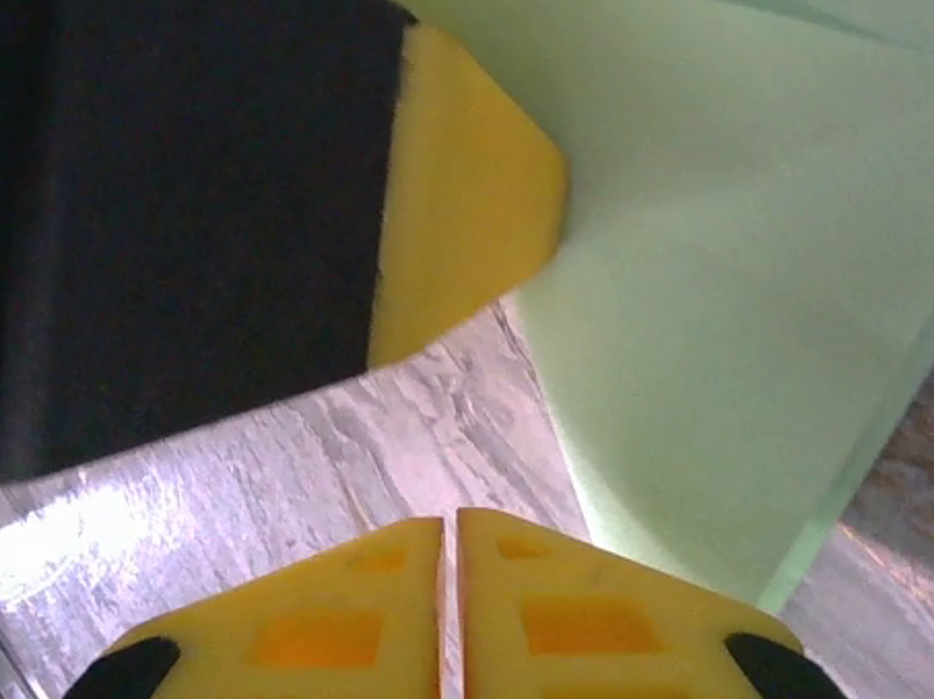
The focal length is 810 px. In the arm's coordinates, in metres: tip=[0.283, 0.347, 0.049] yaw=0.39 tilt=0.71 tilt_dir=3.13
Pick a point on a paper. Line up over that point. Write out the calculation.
Paper: pixel (751, 246)
Where the gripper would land: (588, 453)
Gap right in the picture ≈ 0.023 m
Gap up in the picture ≈ 0.034 m
Picture right, in the arm's axes = (cos(yaw), sin(yaw)) = (cos(0.39), sin(0.39)) = (0.925, 0.380)
Picture up, in the arm's axes = (-sin(yaw), cos(yaw)) = (-0.380, 0.925)
Move = gap right · picture right + gap up · picture up = 0.023 · (0.925, 0.380) + 0.034 · (-0.380, 0.925) = (0.008, 0.040) m
New position = tip + move = (0.283, 0.347) + (0.008, 0.040) = (0.291, 0.387) m
Length of the move = √(0.008² + 0.040²) = 0.041 m
Lined up before moving (within 0.02 m)? 0.041 ≥ 0.02, so no
